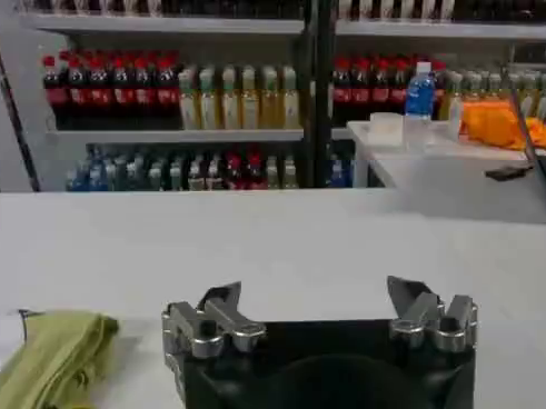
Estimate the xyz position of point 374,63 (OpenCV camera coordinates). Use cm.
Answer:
(37.2, -51.5, 132.8)

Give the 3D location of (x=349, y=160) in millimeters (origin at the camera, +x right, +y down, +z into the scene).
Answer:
(311, -177, 1468)

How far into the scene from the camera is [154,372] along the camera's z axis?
1.021 feet

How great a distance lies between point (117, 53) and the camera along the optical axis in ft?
4.673

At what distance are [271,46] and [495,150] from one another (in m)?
1.015

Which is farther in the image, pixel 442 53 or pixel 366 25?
pixel 442 53

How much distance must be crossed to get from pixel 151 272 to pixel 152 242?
0.073 meters

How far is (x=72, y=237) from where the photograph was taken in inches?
21.03

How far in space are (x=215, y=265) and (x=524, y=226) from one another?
1.502 feet

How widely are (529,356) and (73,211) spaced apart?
2.073 feet

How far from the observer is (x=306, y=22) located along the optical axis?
1234mm

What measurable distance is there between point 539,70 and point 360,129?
0.883 meters

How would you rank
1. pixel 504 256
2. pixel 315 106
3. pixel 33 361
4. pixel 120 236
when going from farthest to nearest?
pixel 315 106 > pixel 120 236 > pixel 504 256 > pixel 33 361

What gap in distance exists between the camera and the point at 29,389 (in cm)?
29.2

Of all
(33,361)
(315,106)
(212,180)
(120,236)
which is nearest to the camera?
(33,361)

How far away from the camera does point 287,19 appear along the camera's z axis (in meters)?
1.246

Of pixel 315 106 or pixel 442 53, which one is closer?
pixel 315 106

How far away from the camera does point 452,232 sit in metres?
0.511

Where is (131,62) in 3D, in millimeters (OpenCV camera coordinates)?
(-478, -482, 1309)

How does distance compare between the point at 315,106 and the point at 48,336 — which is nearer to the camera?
the point at 48,336

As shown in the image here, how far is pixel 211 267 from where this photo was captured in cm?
45.3

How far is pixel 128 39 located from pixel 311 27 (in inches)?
31.76

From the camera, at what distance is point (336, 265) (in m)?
0.446
